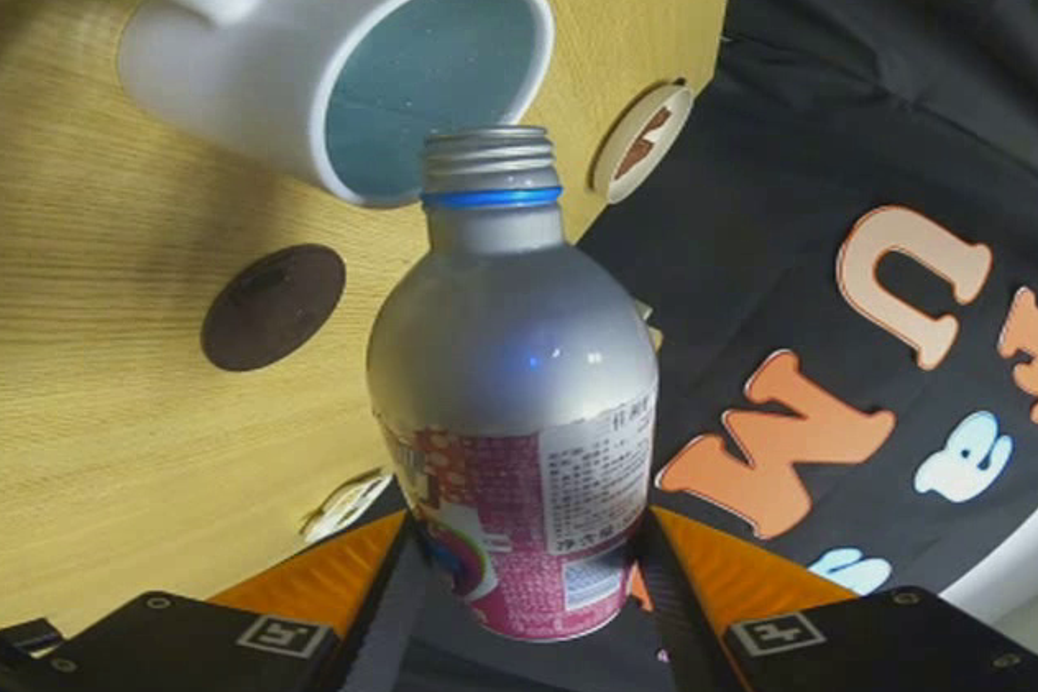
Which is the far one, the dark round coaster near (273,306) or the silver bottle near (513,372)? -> It's the dark round coaster.
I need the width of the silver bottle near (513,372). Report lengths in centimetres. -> 6 cm or so.
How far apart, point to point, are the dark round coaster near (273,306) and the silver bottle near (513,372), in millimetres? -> I'd say 235 mm.
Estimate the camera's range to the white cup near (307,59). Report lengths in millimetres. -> Roughly 97 mm from the viewpoint.
